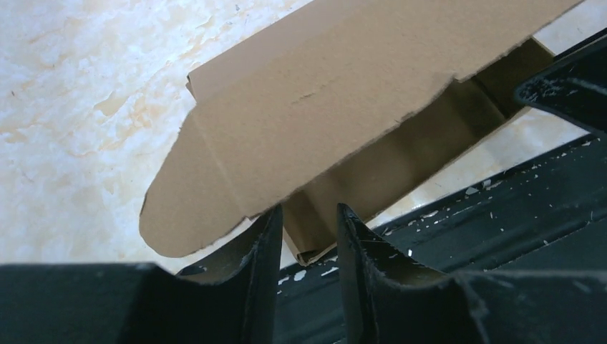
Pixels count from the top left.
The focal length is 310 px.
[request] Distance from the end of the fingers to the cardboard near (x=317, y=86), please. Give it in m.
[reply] Around 0.065 metres to the cardboard near (x=317, y=86).
